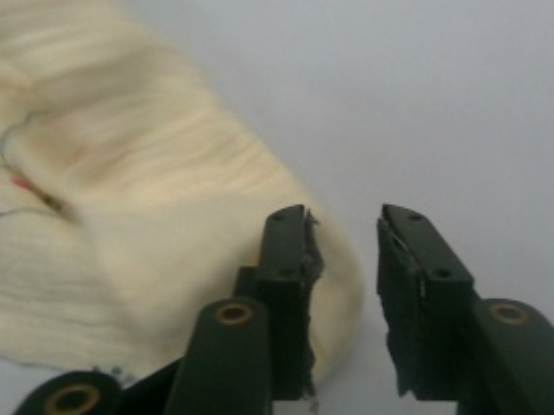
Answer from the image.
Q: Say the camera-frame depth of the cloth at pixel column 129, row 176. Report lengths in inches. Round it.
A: 7 inches.
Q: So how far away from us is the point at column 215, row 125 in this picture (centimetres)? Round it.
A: 18 centimetres.
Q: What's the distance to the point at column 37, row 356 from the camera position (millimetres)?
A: 149 millimetres.
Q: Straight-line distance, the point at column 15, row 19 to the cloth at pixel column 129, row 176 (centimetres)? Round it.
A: 9 centimetres.
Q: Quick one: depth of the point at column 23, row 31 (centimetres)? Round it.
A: 20 centimetres.
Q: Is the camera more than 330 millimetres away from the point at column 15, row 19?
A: No.
